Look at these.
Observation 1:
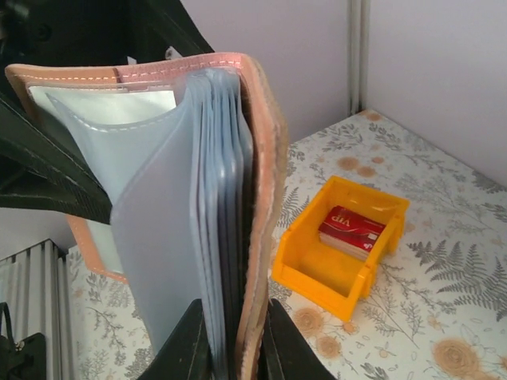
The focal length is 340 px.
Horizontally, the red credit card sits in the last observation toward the right.
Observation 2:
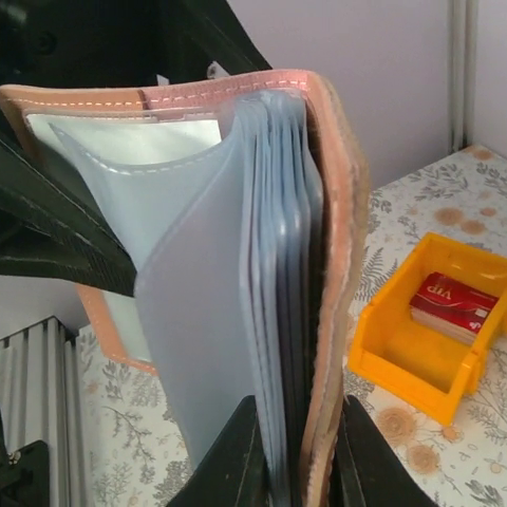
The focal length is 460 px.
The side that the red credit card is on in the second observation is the right.
